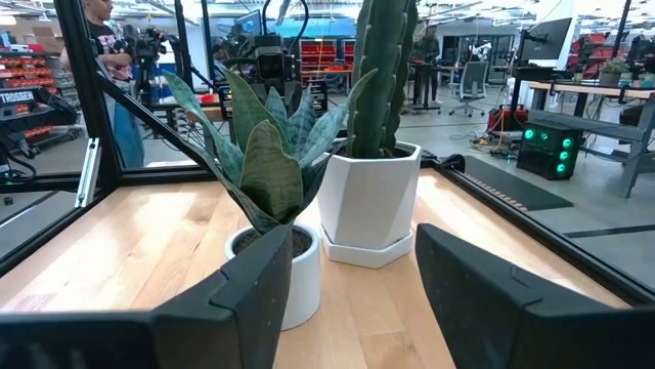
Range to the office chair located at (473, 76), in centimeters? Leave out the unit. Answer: 480
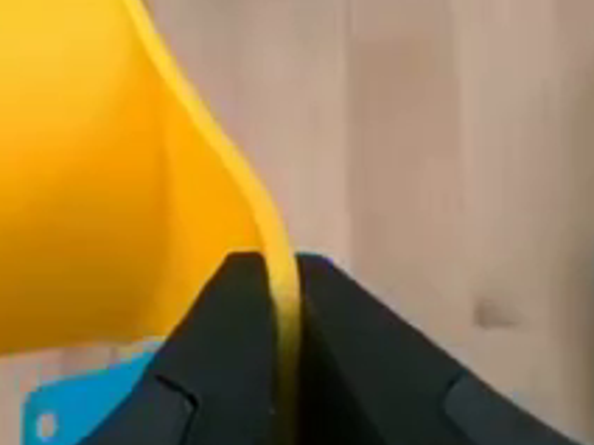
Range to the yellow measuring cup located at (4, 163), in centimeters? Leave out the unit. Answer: 14
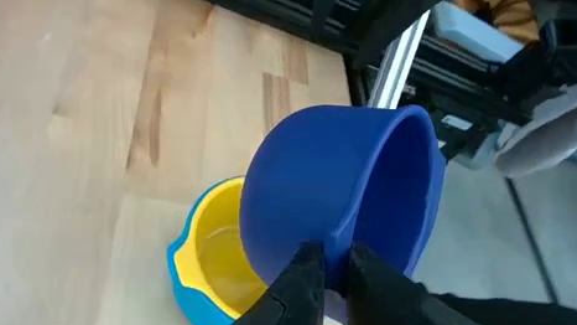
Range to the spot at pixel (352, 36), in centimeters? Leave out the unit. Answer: 42
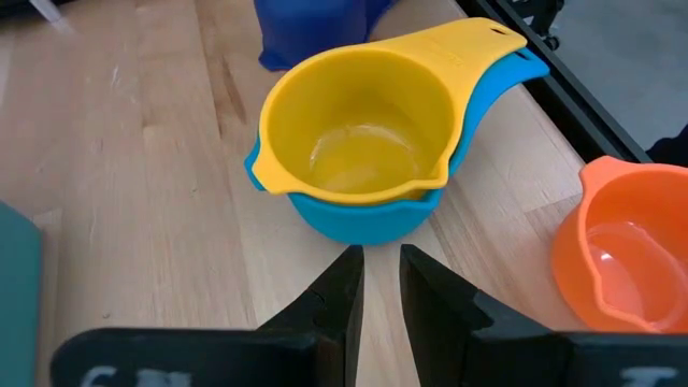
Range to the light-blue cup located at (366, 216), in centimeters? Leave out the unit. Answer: 13
